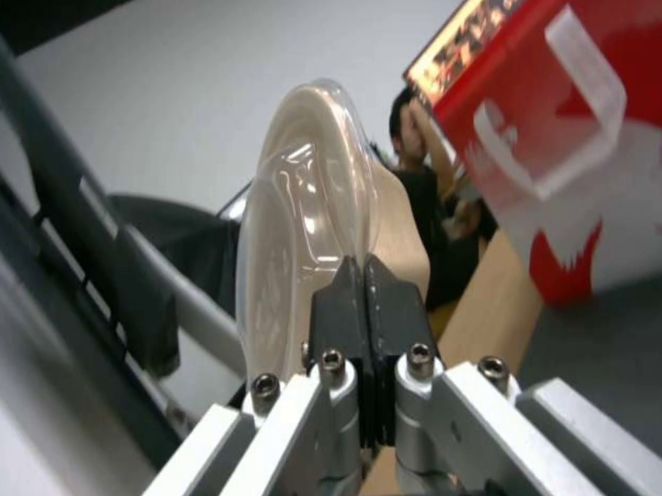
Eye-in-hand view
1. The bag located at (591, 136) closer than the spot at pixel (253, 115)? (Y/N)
Y
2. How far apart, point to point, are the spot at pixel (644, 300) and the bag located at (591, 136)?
Approximately 160 mm
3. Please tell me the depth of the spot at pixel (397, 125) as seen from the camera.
Approximately 1743 mm
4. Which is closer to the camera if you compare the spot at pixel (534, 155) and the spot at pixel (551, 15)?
The spot at pixel (551, 15)
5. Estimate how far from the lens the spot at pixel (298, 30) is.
Approximately 3233 mm
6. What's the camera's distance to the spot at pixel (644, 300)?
Approximately 380 mm
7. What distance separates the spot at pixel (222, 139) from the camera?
Approximately 2715 mm
